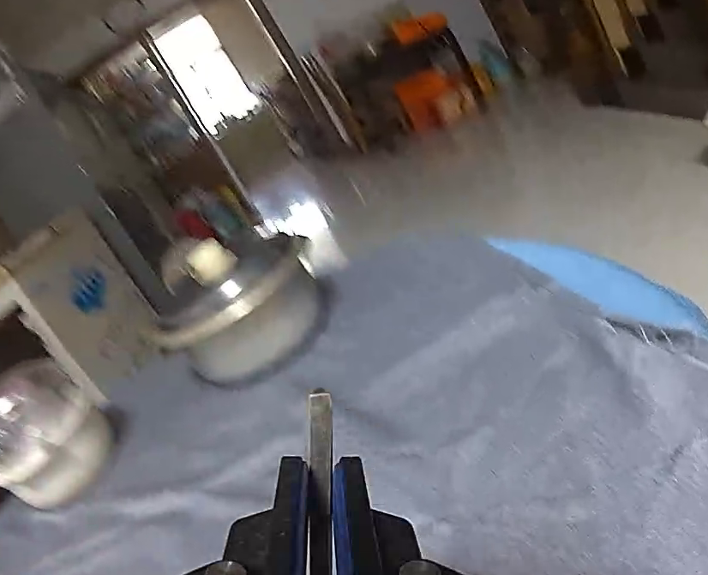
Prompt: Depth to the point at x=310, y=192, please. Use m. Round it.
Response: 4.2

Prompt: Where along the depth axis is the point at x=448, y=346, counting from the camera in m? Round it.
Response: 0.5

Prompt: Looking at this photo, what's the depth of the point at x=369, y=80 in m? Round it.
Response: 4.1

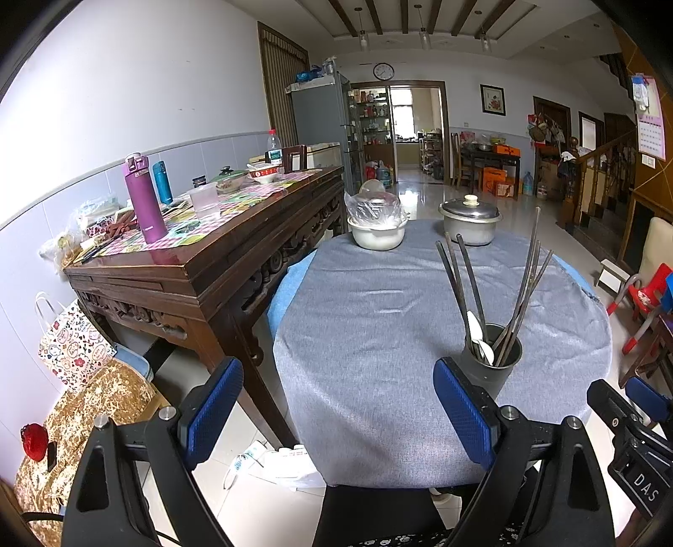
Prompt: Depth to the point at x=342, y=230, please. Use m. Round it.
Response: 1.2

Prompt: Where along the depth axis is the point at x=358, y=131, counting from the camera in m? Round it.
Response: 3.5

Prompt: Looking at this photo, what's the depth of the point at x=279, y=490 in m? Round it.
Response: 0.7

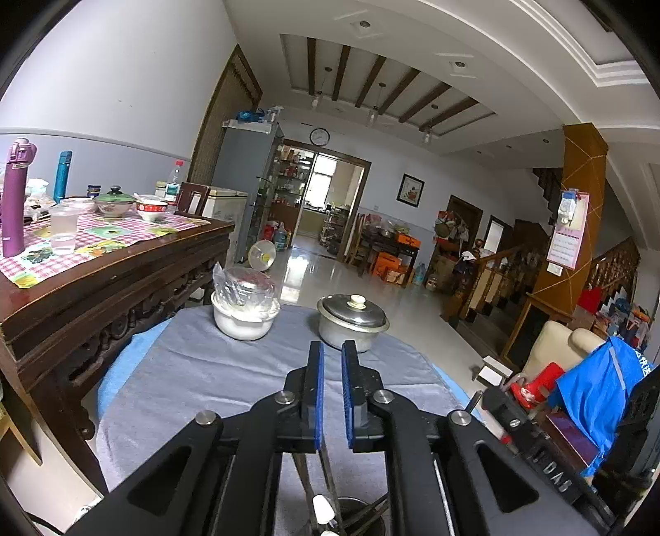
Prompt: Depth to the point at x=407, y=105, please. Use m. Round it.
Response: 2.9

Prompt: Where along the depth axis is the point at x=245, y=77, counting from the camera in m? Round it.
Response: 2.3

Prompt: Looking at this photo, what's the depth of the point at x=276, y=98 in m? Round it.
Response: 3.5

